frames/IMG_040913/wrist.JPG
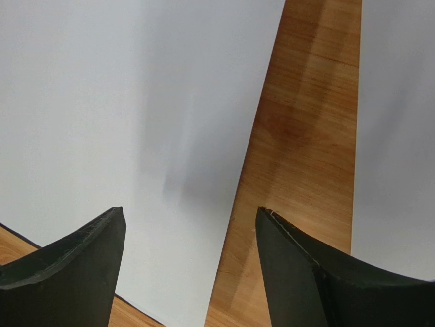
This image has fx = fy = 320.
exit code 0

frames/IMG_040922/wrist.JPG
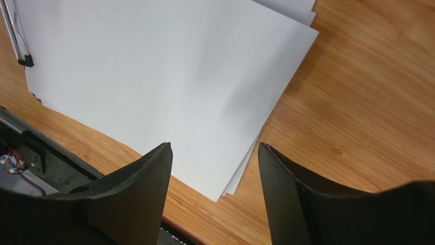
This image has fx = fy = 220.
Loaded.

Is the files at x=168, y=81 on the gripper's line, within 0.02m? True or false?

False

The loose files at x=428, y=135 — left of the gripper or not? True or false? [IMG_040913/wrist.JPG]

False

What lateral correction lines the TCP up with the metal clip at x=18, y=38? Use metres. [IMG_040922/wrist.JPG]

The side offset from the fingertips to the metal clip at x=18, y=38 works out to 0.237m to the left.

